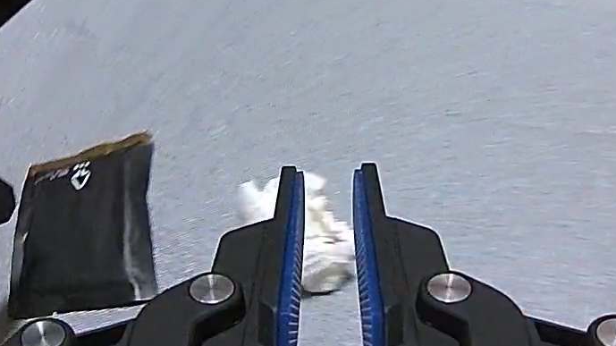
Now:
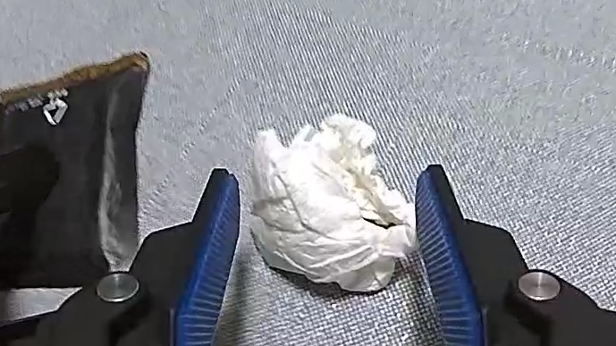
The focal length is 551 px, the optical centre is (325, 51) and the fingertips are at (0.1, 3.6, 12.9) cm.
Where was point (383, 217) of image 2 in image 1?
[332, 237]
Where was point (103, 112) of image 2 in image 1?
[120, 176]
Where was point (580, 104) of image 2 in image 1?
[489, 155]
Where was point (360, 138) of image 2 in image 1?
[312, 184]
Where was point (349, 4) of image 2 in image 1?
[303, 91]
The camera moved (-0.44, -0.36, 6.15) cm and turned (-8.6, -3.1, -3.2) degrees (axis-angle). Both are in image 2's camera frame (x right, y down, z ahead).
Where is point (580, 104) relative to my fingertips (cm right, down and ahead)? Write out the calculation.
Match in image 1: (489, 155)
Lens distortion: too large to triangulate
Depth ≈ 15.7 cm
Right of the camera ≈ 7.9 cm
Down from the camera ≈ 1.6 cm
Offset = (right, down, depth) - fingertips = (7.9, 1.6, 15.7) - (0.1, 3.6, 12.9) = (7.8, -2.0, 2.8) cm
Would the fingertips close on that exact spot? no
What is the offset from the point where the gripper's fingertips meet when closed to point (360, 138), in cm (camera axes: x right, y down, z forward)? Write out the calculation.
Match in image 1: (312, 184)
Lens distortion: too large to triangulate
Depth ≈ 13.8 cm
Right of the camera = (x - centre x) × depth / focal length = (360 - 325) × 13.8 / 551 = 0.9 cm
Down from the camera = (y - centre y) × depth / focal length = (138 - 51) × 13.8 / 551 = 2.2 cm
Offset = (right, down, depth) - fingertips = (0.9, 2.2, 13.8) - (0.1, 3.6, 12.9) = (0.8, -1.4, 0.9) cm
Would the fingertips close on that exact spot? maybe
